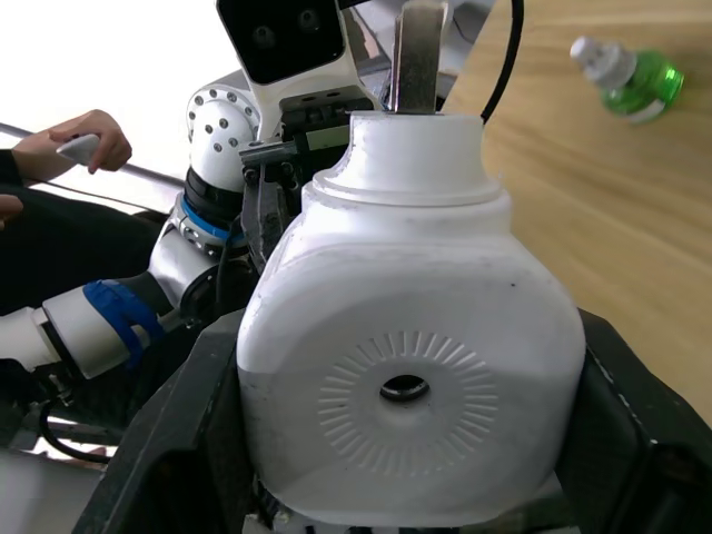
* **far object the surface at 289,404 vs the surface at 682,215:** the surface at 682,215
* **the surface at 584,266 camera distance:** 324mm
* **viewer distance to the surface at 334,357:** 67mm
* **the surface at 227,196 depth:** 287mm
* **the surface at 280,435 camera range:** 73mm
